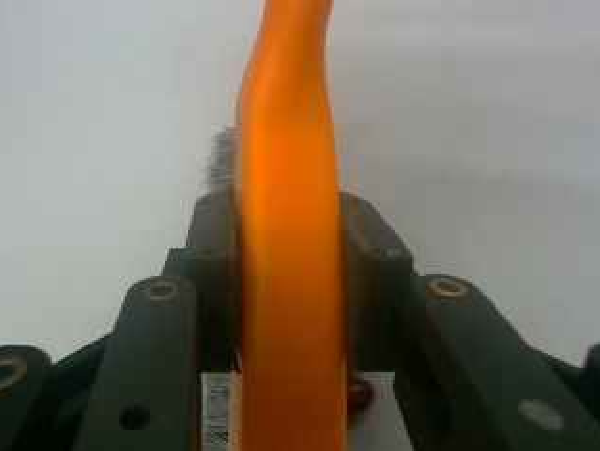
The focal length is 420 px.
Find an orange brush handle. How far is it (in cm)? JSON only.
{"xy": [286, 419], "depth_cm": 8.2}
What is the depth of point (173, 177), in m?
0.18
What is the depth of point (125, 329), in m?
0.07
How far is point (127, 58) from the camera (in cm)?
21.4
